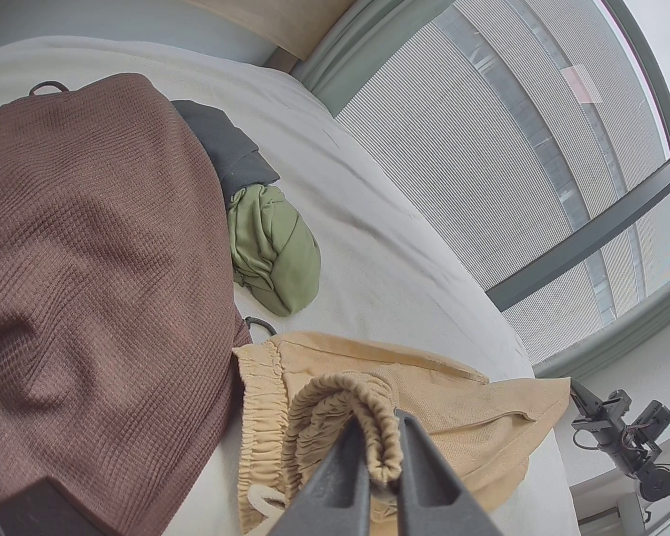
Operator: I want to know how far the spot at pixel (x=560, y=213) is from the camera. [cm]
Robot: The depth is 99 cm.
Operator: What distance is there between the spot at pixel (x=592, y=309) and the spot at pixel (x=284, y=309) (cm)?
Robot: That's roughly 193 cm.
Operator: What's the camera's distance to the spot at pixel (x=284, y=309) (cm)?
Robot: About 22 cm.
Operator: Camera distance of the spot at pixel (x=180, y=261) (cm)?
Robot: Estimated at 13 cm.
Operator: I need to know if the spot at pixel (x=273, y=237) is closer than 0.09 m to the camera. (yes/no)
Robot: no
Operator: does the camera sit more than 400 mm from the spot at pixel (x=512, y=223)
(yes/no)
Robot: yes
